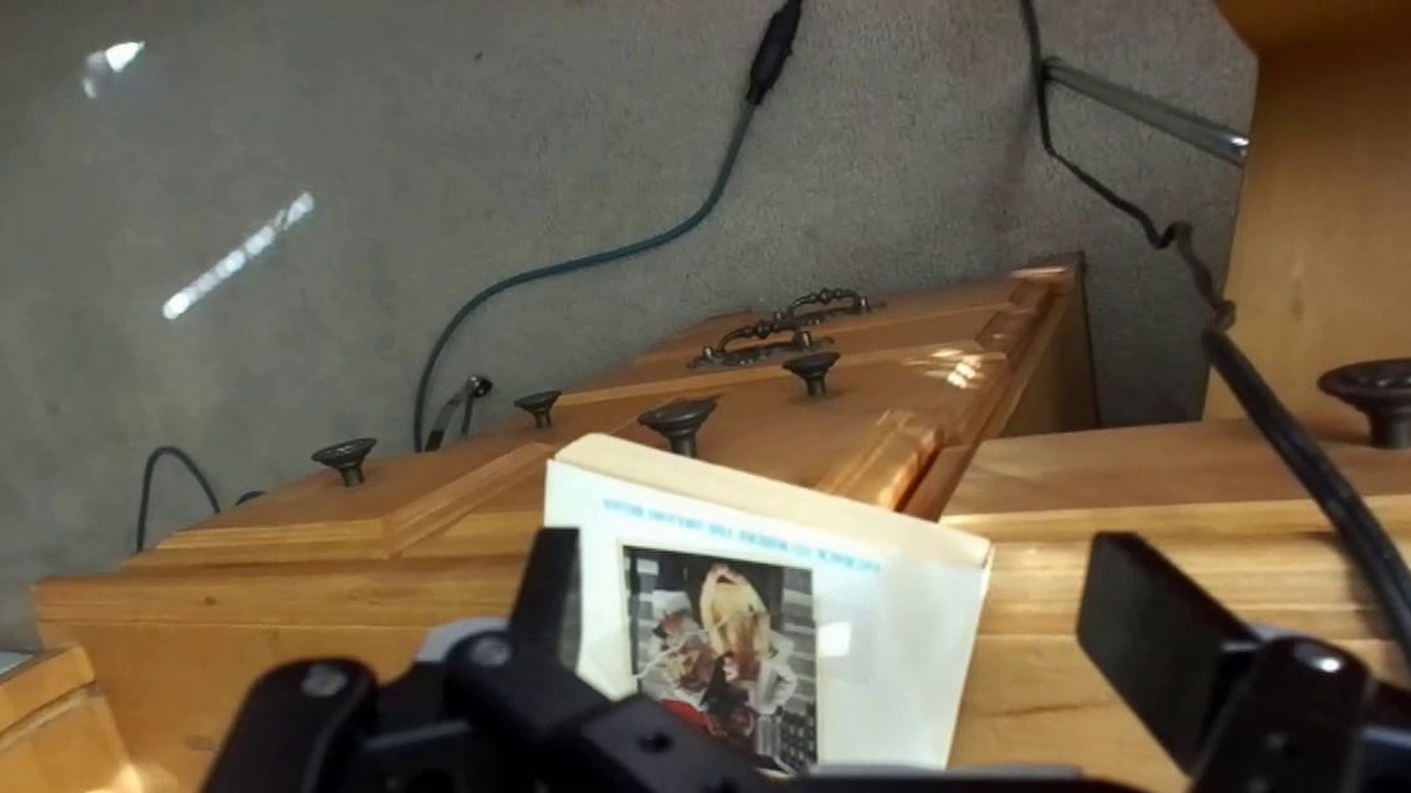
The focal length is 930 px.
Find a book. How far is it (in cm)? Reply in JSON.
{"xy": [894, 636], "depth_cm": 20.2}
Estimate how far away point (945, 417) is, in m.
0.379
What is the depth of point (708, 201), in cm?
102.0
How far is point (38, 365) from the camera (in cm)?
177.8
